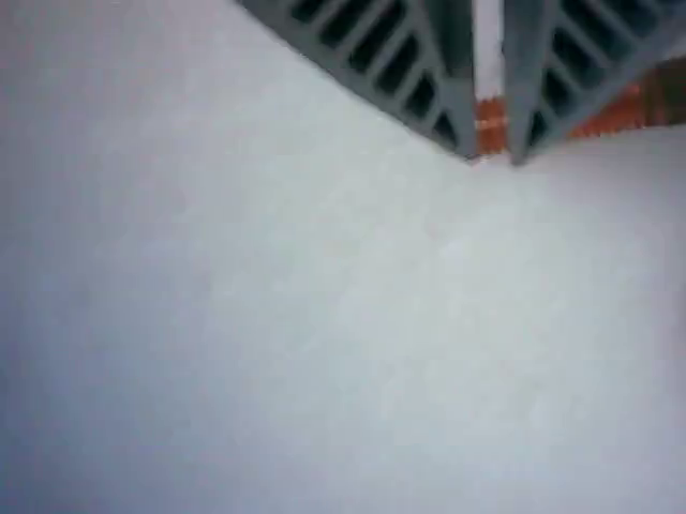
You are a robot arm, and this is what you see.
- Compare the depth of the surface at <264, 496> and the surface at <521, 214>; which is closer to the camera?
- The surface at <264, 496>.
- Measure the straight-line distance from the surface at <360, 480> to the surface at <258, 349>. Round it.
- Roughly 6 cm.
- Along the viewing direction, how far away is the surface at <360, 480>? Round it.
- Roughly 16 cm.
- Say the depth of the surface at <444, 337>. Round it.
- Roughly 18 cm.
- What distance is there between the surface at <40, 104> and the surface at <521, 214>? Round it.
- Roughly 22 cm.
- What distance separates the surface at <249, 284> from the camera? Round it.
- Roughly 19 cm.
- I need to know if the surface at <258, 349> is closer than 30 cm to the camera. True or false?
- True.
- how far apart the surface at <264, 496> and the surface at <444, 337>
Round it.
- Roughly 8 cm.
